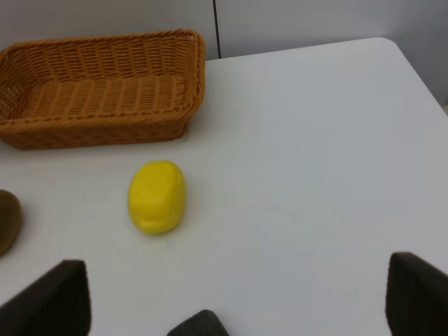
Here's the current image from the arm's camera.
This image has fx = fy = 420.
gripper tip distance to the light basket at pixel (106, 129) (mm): 430
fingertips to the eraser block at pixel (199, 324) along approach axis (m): 0.19
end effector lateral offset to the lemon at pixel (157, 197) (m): 0.07 left
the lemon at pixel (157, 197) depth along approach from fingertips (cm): 28
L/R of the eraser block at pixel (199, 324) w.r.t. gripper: left
